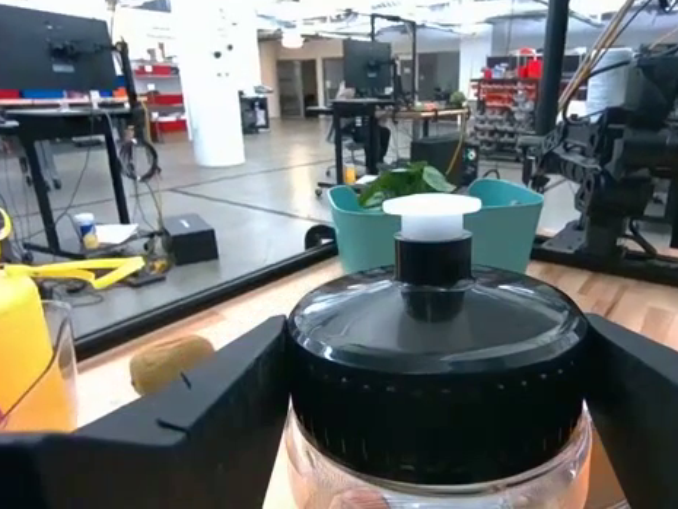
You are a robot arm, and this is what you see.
How far do I shift left or right to line up with the bottle at pixel (439,420)?
0.3 centimeters left
